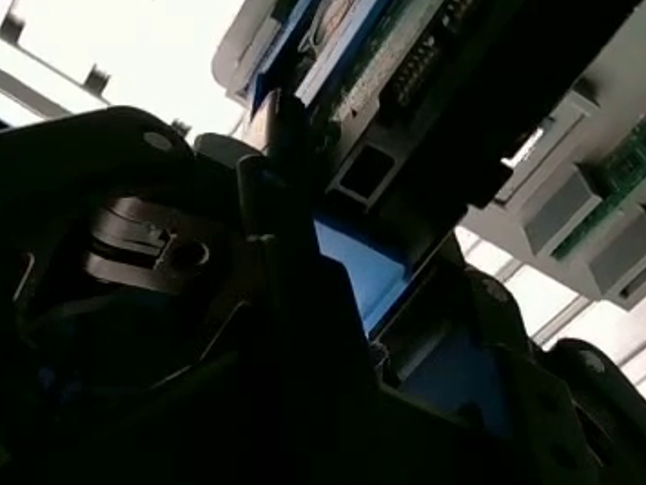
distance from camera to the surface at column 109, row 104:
303 millimetres
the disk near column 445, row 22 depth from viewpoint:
116 millimetres
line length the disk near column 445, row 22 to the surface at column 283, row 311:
58 millimetres
